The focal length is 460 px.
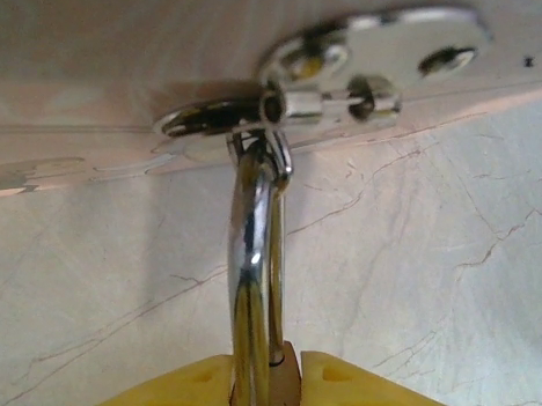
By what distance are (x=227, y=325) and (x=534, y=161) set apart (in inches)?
6.91

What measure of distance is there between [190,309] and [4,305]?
3.8 centimetres

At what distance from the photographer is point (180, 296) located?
104 mm

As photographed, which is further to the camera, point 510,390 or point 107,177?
point 510,390

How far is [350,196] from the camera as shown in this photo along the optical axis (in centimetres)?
14.0

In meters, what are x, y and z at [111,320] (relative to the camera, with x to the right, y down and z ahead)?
(-0.033, 0.025, 0.094)

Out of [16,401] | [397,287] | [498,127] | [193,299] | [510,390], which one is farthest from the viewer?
[498,127]

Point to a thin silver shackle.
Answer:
[253,233]

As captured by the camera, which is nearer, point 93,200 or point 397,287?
point 93,200

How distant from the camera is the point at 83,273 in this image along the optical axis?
0.092 metres

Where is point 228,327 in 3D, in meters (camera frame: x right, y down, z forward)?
(-0.010, 0.030, 0.110)

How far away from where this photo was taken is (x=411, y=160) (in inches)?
6.29

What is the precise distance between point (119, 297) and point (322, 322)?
5.7cm

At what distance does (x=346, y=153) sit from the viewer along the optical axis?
14.2 cm

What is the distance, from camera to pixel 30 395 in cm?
8.4

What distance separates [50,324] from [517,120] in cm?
20.6

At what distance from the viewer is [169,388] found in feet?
0.243

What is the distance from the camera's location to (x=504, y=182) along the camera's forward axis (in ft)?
0.638
